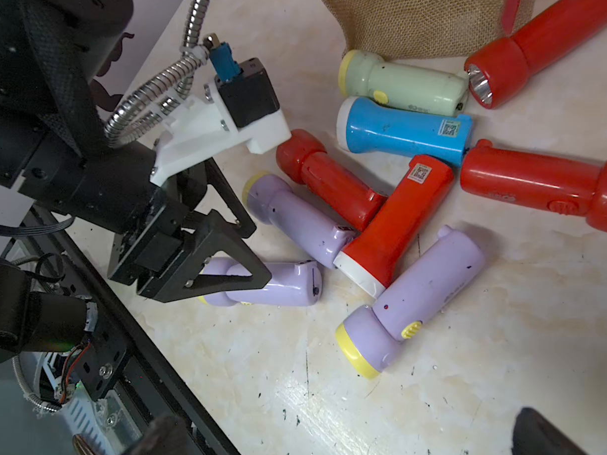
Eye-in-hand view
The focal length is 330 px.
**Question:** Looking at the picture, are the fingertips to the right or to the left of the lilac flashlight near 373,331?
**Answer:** Left.

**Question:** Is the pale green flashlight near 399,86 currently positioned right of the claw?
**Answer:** Yes.

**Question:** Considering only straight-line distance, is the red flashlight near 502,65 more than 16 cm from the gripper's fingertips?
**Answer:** Yes.

